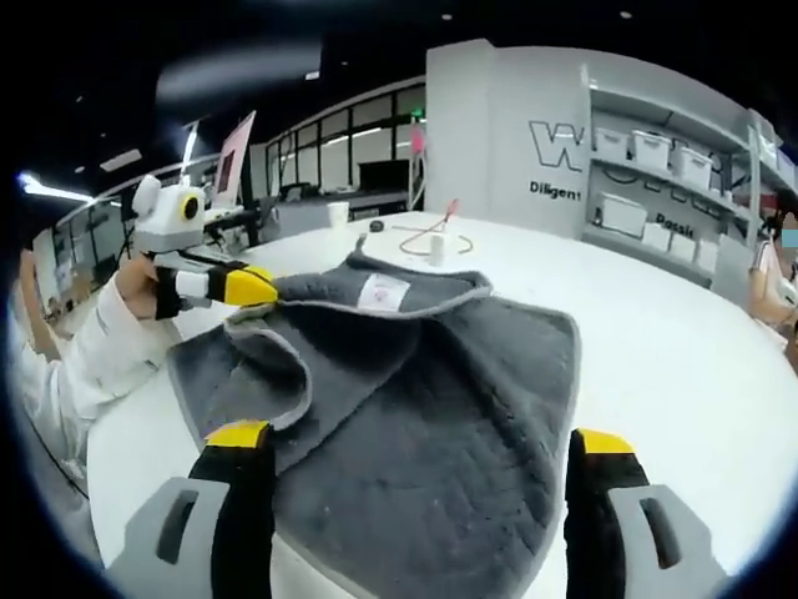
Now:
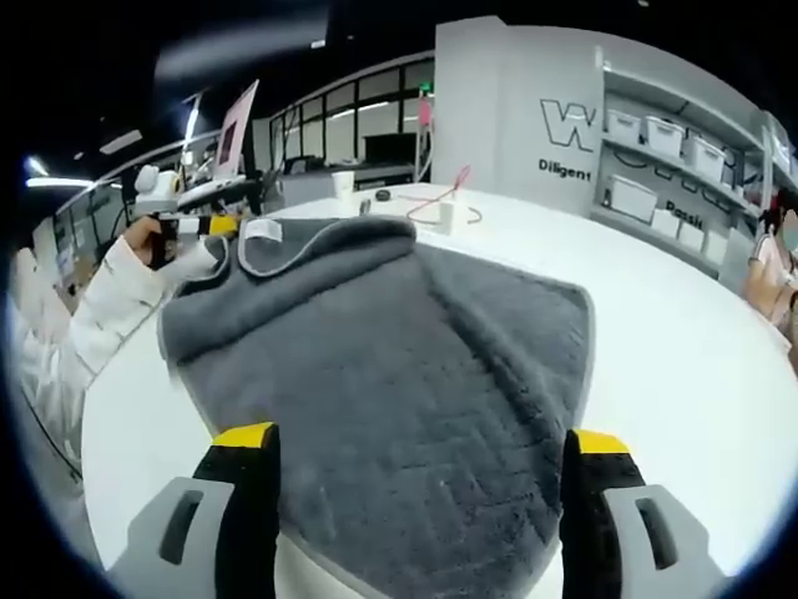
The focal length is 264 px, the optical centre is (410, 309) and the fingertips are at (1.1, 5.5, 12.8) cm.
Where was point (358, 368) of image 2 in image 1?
[355, 402]
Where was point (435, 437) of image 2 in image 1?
[429, 460]
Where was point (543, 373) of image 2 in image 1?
[528, 400]
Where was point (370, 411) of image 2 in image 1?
[368, 440]
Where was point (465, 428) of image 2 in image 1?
[456, 452]
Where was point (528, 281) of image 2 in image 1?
[515, 310]
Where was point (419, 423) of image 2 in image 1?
[413, 449]
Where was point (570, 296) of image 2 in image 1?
[556, 323]
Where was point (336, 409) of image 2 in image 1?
[334, 440]
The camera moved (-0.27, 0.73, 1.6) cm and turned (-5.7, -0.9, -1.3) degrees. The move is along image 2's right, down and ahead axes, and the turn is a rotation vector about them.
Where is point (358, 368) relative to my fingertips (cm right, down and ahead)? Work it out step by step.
Match in image 1: (355, 402)
Lens distortion: small
With the camera's turn undone = (355, 402) rotated by (5.7, 0.9, 1.3) degrees = (359, 372)
Shift in y = 372 − 368 = 4 px, too small to triangulate
Estimated depth ≈ 17.9 cm
Right of the camera ≈ -3.7 cm
Down from the camera ≈ 4.1 cm
Offset = (right, down, depth) − fingertips = (-3.7, 4.1, 17.9) − (1.1, 5.5, 12.8) = (-4.8, -1.4, 5.1) cm
If I closed now, would that point be between the fingertips? no
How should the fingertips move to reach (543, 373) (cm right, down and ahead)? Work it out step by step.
Match in image 1: (528, 400)
Lens distortion: large, but it mostly cancels out here
With the camera's turn undone = (528, 400) rotated by (5.7, 0.9, 1.3) degrees = (528, 375)
Shift in x = 528 − 543 = -15 px
Pixels from centre = 528 − 410 = 118 px
Depth = (focal length × move right − pixels from centre × move ahead) ÷ shift = (264 × (-0.27) − 118 × 1.6) ÷ (-15) = (-71.28 − 188.8) ÷ (-15) = -260.08 ÷ (-15) = 17.3 cm
Right of the camera ≈ 9.7 cm
Down from the camera ≈ 4.7 cm
Offset = (right, down, depth) − fingertips = (9.7, 4.7, 17.3) − (1.1, 5.5, 12.8) = (8.6, -0.8, 4.5) cm
If I closed now, would that point be between the fingertips? no
